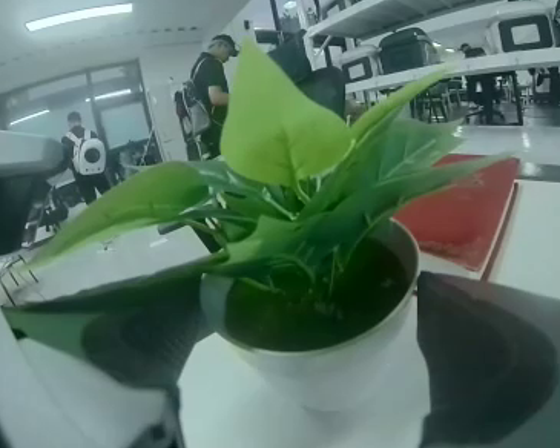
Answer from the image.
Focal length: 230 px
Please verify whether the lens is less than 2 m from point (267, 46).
no
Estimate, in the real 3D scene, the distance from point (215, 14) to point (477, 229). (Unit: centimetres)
421.6 cm
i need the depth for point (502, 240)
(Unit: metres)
0.186 m
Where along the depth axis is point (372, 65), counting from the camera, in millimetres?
1048 mm
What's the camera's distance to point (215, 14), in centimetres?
260.6 cm
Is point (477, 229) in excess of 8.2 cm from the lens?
yes
